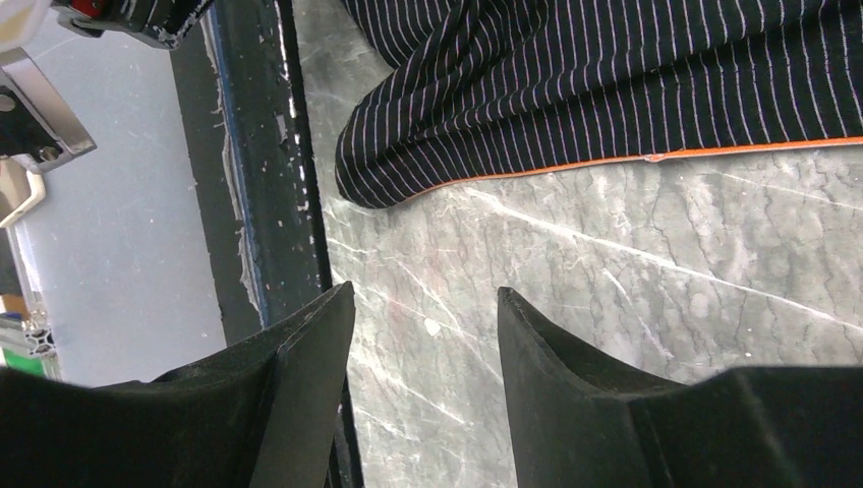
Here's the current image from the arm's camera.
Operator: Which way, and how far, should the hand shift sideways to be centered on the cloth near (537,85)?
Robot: Just about 4.5 cm to the right.
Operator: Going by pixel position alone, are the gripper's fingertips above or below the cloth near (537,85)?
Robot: In the picture, the gripper's fingertips are below the cloth near (537,85).
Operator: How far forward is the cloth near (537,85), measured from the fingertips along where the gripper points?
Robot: Around 7.9 cm to go.
